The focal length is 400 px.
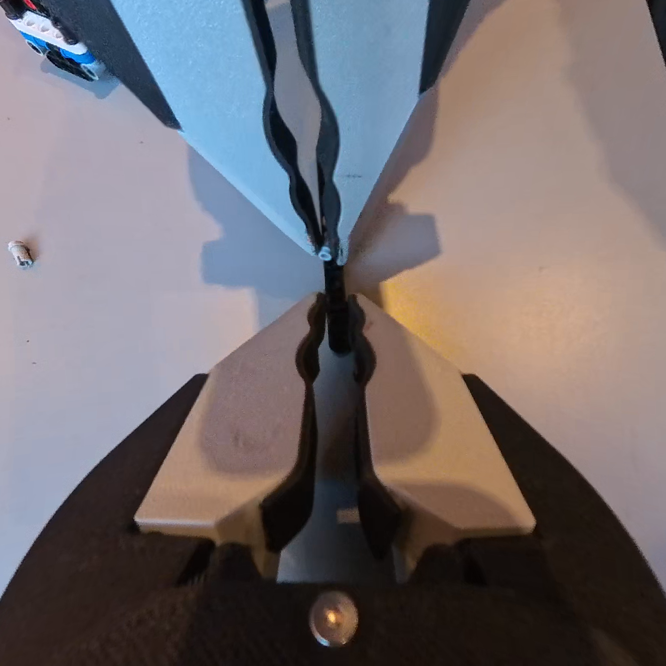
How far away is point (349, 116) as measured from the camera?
0.321 ft

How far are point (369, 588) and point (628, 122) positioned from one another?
20.1 centimetres

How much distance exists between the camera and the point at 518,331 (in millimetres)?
147

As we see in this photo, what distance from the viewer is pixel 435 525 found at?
0.064m

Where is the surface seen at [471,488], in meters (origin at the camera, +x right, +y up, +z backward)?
(0.024, -0.027, -0.069)

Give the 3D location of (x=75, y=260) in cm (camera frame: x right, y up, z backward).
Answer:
(-10.6, 2.9, -16.7)

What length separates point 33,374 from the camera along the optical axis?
6.15 inches

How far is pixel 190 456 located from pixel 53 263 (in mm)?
138

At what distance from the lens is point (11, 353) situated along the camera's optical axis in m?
0.159

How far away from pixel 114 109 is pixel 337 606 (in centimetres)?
21.4

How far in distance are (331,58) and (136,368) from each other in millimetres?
124

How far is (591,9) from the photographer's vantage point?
17.9 cm

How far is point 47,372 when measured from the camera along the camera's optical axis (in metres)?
0.156

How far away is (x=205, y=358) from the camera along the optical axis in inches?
6.04

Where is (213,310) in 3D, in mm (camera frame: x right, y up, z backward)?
(-47, 8, -158)

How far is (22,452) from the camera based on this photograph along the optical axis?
0.489ft
